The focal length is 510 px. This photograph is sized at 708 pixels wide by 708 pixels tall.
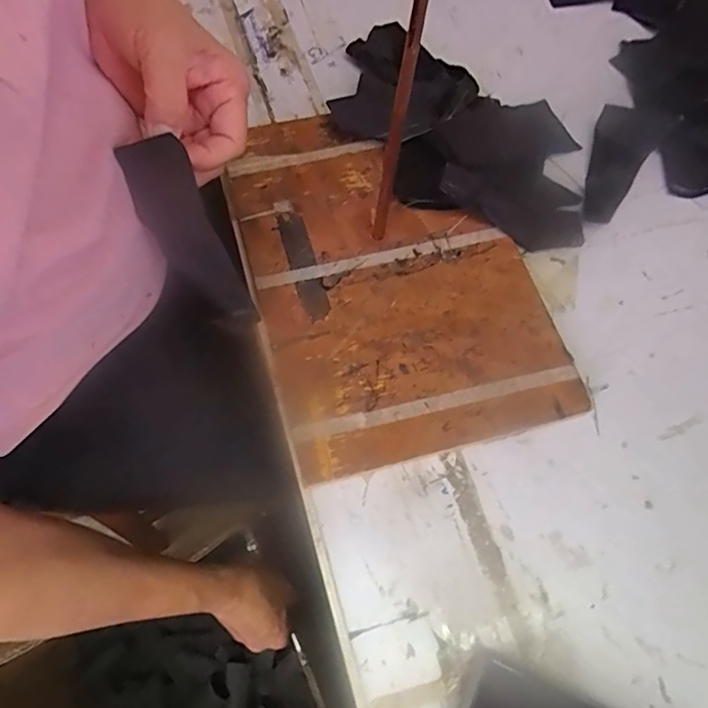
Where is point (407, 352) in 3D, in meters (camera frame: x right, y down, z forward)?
(0.033, -0.001, 0.316)

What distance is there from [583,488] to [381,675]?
153 mm

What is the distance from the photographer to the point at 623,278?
1.190 feet

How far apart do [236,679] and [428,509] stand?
1.819ft

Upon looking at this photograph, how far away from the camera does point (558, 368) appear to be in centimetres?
31.7

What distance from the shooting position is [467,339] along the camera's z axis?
321 millimetres

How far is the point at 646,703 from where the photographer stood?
256 millimetres

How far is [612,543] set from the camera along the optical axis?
287 millimetres

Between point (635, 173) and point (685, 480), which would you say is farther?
point (635, 173)

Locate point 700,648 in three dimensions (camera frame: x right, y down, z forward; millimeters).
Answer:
(179, 152, 267)

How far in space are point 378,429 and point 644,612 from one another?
16.9 centimetres

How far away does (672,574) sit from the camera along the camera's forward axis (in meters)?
0.282

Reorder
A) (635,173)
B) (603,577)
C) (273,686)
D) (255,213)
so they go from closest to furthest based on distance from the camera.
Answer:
(603,577), (255,213), (635,173), (273,686)

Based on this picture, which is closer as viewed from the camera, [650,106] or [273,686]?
[650,106]

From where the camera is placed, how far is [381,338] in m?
0.318

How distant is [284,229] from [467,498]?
21.0 centimetres

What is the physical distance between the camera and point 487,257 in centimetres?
35.0

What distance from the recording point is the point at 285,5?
1.551 ft

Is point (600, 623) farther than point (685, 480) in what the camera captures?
No

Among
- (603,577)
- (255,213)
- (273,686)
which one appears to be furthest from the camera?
(273,686)

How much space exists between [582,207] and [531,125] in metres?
0.097

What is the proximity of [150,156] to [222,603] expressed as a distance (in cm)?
33.3

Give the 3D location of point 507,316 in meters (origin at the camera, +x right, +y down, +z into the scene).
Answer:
(0.098, -0.024, 0.331)
